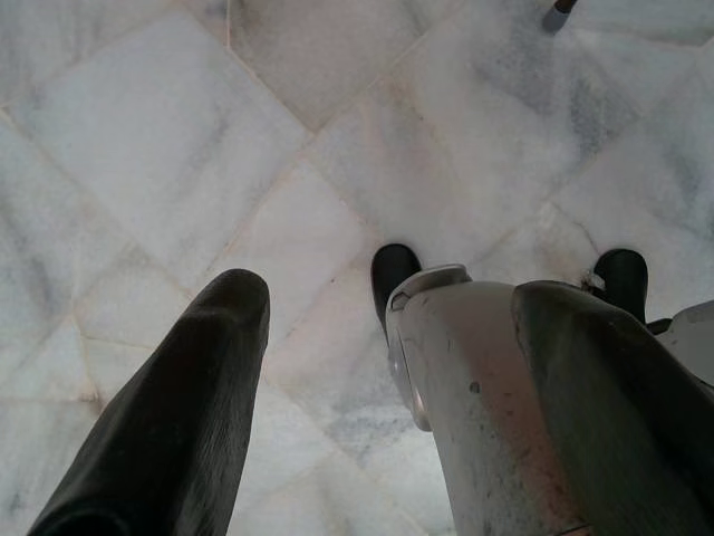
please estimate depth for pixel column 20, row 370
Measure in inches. 26.3
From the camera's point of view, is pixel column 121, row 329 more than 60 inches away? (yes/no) No.
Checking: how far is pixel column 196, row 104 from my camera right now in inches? 24.1
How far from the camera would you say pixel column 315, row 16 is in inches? 23.4
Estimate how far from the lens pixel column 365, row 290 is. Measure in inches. 24.3
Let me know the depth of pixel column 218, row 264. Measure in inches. 24.7
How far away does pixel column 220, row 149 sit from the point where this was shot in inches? 24.2
